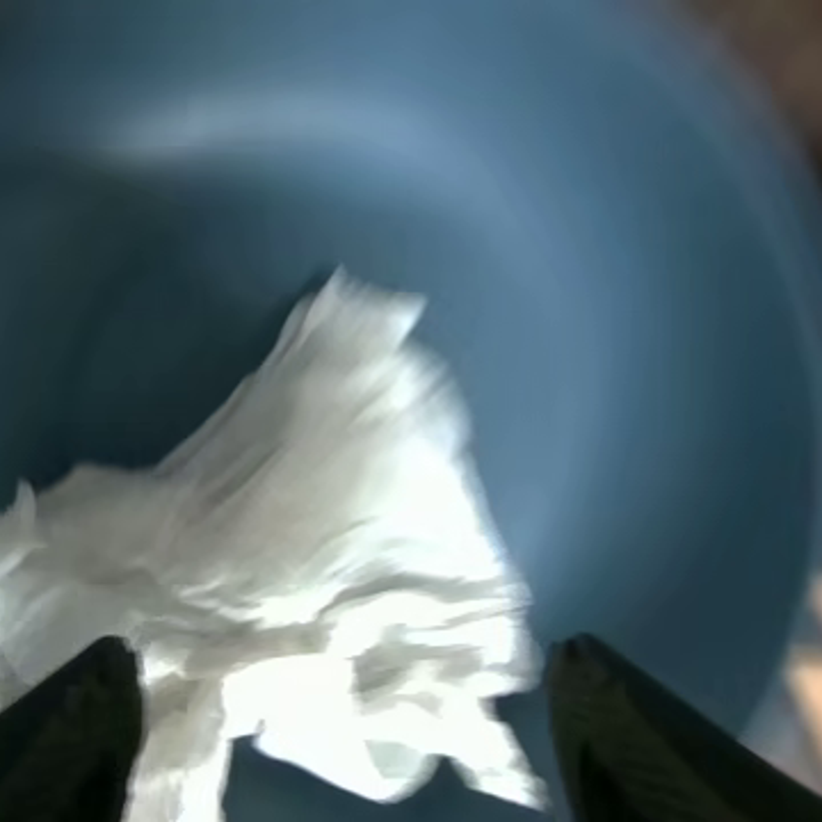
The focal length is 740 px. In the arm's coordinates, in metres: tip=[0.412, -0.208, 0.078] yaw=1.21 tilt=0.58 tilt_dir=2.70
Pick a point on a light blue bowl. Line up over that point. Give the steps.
Light blue bowl: pixel (133, 158)
Spot straight below the gripper: (318, 610)
Gap right in the image ~ -0.045 m
Gap up in the image ~ 0.102 m
Image right, in the arm's axes = (cos(yaw), sin(yaw)) = (cos(1.21), sin(1.21)) = (0.353, 0.936)
Image up, in the arm's axes = (-sin(yaw), cos(yaw)) = (-0.936, 0.353)
Move = gap right * image right + gap up * image up = -0.045 * (0.353, 0.936) + 0.102 * (-0.936, 0.353) = (-0.111, -0.006) m
Goal = tip + move = (0.412, -0.208) + (-0.111, -0.006) = (0.301, -0.214) m
Distance to move = sqrt((-0.111)**2 + (-0.006)**2) = 0.111 m
Lined up already (within 0.02 m)? 0.111 >= 0.02, so no
